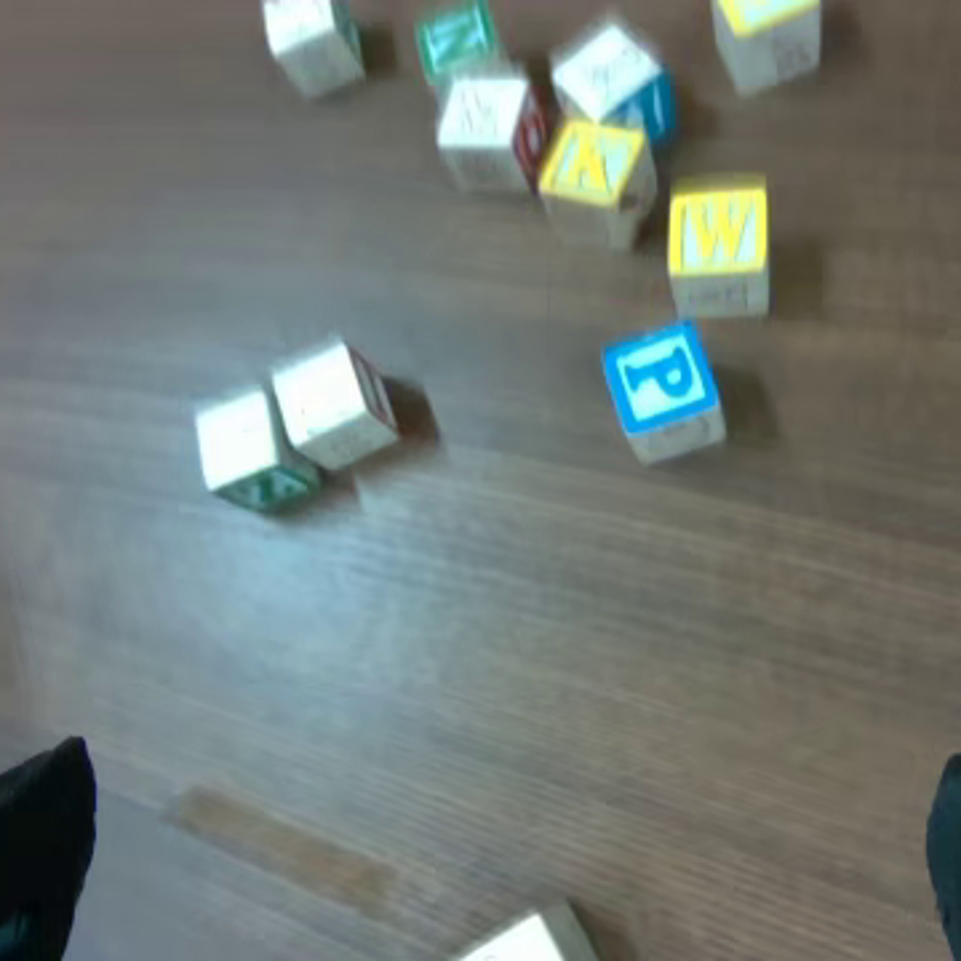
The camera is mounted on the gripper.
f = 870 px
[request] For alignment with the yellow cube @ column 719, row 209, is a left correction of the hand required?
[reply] no
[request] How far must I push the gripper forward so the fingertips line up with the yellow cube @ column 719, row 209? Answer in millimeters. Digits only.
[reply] 212
